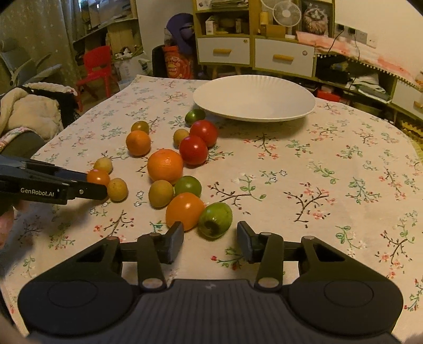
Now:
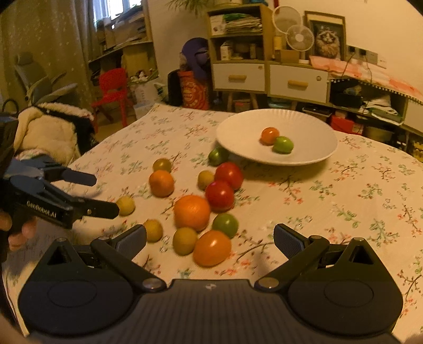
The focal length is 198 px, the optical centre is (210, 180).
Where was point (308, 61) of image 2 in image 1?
[295, 36]
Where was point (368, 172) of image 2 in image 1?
[348, 136]
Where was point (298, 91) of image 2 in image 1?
[283, 64]
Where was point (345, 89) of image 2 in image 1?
[331, 65]
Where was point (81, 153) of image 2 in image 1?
[64, 127]
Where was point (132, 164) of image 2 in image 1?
[113, 130]
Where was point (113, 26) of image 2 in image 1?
[97, 6]
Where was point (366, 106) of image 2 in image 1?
[353, 82]
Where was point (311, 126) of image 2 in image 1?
[289, 90]
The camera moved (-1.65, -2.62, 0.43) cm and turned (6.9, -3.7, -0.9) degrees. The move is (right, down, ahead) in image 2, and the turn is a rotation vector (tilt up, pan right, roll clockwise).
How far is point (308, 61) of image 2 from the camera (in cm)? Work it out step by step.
In image 1: (295, 36)
Lens distortion: too large to triangulate
Depth by eye ≈ 94.6 cm
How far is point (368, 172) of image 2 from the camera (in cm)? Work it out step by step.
In image 1: (348, 136)
Lens distortion: too large to triangulate
Depth by eye ≈ 25.1 cm
